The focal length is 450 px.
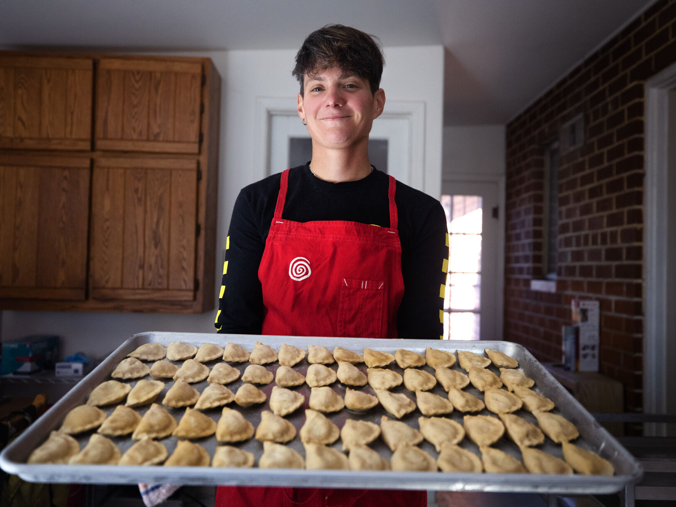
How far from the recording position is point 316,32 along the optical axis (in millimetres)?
1146

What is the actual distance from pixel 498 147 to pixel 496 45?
1924mm

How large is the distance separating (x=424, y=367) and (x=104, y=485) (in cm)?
260

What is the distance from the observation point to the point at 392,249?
118 centimetres

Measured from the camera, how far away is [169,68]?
2.59 m

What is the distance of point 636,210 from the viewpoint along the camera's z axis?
2388 mm

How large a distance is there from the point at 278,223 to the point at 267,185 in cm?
13

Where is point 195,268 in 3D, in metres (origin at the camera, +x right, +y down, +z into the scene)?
(-0.83, 0.09, 2.62)

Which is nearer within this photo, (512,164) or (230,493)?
(230,493)

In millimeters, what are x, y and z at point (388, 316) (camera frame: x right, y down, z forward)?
(131, 166, 1178)

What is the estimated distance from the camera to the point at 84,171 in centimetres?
260

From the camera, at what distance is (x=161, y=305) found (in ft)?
8.51

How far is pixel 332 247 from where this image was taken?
1.16 meters

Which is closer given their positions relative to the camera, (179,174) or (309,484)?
(309,484)

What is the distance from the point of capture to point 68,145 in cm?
259

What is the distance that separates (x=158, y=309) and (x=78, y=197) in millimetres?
796

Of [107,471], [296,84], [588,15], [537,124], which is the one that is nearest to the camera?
[107,471]

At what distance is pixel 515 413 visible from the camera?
842 millimetres

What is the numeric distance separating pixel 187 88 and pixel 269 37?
1.88ft

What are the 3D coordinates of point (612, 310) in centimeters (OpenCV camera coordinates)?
(158, 33, 260)

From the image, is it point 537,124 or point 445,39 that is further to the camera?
point 537,124

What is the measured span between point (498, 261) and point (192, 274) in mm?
3159

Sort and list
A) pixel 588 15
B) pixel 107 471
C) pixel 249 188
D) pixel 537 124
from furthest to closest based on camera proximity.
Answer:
1. pixel 537 124
2. pixel 588 15
3. pixel 249 188
4. pixel 107 471
